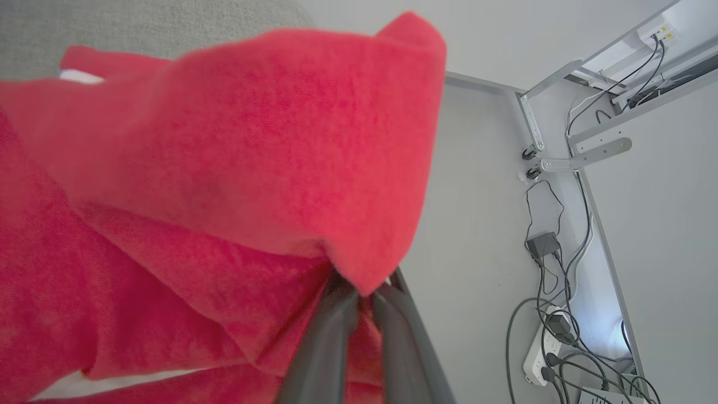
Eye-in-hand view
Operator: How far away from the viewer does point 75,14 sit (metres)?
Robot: 0.17 metres.
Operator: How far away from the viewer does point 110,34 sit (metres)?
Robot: 0.18 metres.
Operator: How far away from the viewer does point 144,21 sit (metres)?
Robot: 0.19 metres.
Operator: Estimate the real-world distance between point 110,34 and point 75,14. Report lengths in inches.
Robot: 1 inch.
